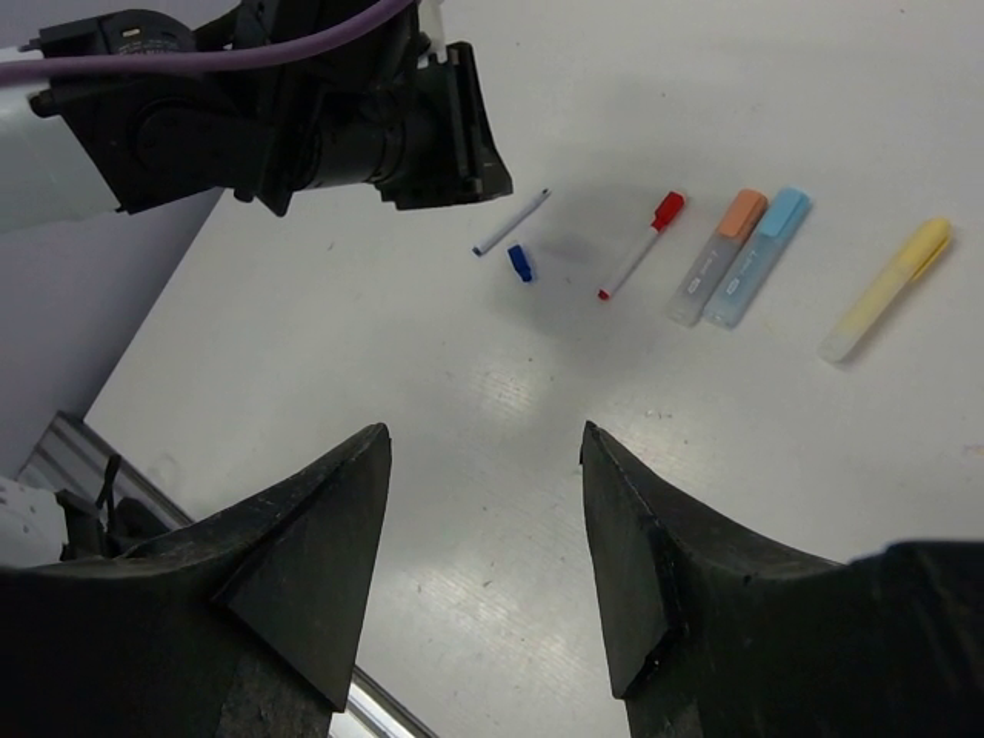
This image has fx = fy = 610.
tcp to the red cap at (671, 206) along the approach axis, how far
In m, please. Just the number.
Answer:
0.334
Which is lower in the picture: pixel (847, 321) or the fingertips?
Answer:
The fingertips.
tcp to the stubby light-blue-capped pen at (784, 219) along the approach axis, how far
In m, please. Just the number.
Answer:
0.290
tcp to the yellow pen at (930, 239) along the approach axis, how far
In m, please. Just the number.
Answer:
0.241
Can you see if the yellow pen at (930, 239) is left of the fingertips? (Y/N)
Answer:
N.
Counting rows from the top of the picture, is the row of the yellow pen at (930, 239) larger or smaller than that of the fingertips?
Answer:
Smaller.
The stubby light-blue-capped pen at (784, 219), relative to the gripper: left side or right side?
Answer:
right
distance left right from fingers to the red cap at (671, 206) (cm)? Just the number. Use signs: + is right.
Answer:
+13.9
